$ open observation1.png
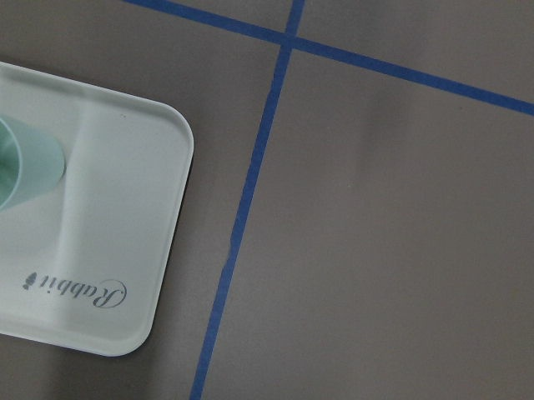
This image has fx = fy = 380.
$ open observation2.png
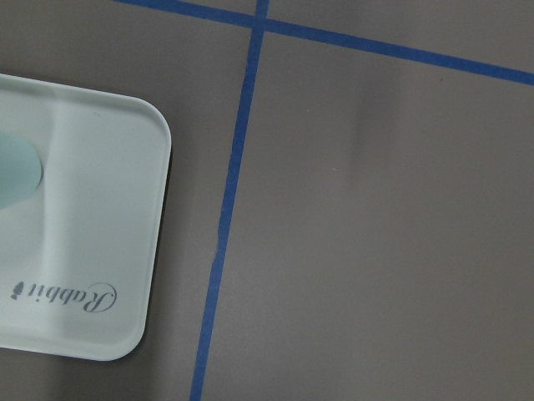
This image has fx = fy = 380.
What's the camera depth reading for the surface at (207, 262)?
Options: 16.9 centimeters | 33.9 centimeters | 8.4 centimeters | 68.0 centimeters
33.9 centimeters
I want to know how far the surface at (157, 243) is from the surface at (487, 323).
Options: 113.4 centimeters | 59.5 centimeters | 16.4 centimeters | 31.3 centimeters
31.3 centimeters
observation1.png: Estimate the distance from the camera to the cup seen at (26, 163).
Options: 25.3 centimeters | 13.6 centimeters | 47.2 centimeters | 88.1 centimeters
25.3 centimeters
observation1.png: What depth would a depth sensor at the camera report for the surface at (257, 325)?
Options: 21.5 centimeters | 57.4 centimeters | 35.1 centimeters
35.1 centimeters
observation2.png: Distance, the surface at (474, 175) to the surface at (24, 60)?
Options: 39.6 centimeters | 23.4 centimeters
39.6 centimeters
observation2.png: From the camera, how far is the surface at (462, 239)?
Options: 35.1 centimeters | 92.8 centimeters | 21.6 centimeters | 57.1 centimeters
35.1 centimeters
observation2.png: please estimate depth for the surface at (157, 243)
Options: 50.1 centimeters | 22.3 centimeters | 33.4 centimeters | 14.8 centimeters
33.4 centimeters
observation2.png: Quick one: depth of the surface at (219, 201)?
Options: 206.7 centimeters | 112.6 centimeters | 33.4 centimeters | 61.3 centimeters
33.4 centimeters
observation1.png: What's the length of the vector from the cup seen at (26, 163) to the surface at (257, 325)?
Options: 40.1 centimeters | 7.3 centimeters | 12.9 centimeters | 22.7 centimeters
22.7 centimeters
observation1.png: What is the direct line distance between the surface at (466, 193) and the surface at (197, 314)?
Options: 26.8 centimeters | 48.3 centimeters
26.8 centimeters
